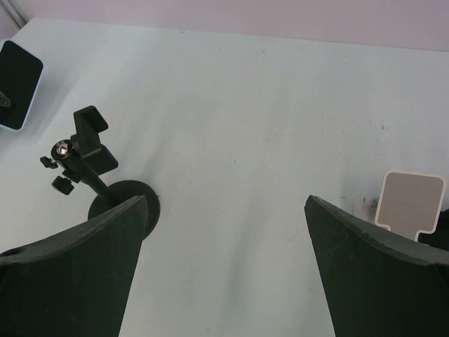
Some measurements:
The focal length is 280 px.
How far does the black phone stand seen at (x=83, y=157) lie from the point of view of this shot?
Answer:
27.1 centimeters.
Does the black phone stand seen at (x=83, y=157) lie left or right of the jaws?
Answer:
Left.
